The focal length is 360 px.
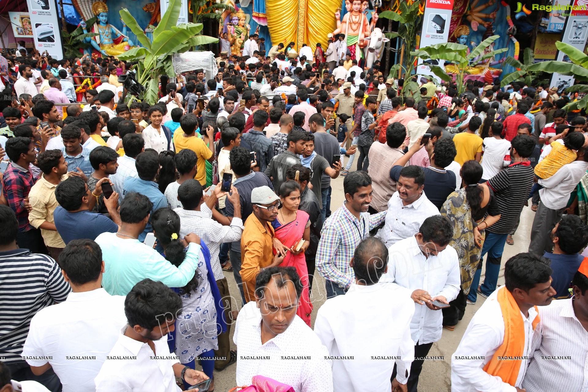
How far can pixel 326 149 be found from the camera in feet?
15.8

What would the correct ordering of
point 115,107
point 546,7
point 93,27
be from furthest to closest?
1. point 93,27
2. point 546,7
3. point 115,107

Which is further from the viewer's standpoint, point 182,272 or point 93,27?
point 93,27

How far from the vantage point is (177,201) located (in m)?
3.29

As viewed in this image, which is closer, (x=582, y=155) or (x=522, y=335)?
(x=522, y=335)

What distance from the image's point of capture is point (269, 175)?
4.11 metres

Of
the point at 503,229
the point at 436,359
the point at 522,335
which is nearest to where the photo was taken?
the point at 522,335

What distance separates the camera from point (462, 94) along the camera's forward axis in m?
8.62

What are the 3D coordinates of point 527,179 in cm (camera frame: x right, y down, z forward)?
(238, -17, 371)

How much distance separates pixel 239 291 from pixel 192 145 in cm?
175

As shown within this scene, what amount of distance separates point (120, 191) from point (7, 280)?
1.61 meters

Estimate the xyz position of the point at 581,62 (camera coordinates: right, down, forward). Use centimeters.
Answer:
(639, -296, 810)

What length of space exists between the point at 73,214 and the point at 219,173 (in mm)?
1624

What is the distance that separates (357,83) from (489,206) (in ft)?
30.1

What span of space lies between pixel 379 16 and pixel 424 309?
12.8 meters

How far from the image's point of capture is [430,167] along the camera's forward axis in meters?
3.60

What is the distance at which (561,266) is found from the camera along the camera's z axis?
262 centimetres

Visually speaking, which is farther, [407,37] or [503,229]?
[407,37]

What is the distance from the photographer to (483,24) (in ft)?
54.1

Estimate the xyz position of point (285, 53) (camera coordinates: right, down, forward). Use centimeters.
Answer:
(-36, -637, 1625)

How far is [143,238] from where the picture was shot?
315cm

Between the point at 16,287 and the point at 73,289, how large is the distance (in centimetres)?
42

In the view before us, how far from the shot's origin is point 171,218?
2.27 metres
